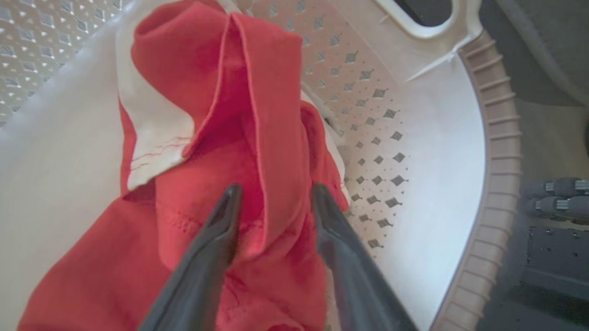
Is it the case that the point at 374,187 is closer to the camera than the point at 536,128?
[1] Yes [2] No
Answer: 1
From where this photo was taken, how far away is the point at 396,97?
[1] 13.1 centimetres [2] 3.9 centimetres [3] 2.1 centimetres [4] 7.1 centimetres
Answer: 1
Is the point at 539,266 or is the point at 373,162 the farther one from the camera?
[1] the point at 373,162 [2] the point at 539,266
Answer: 2
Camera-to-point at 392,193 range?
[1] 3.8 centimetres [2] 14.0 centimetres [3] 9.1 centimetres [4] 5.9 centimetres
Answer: 2
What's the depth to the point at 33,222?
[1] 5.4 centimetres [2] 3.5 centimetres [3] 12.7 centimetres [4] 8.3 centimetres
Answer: 3
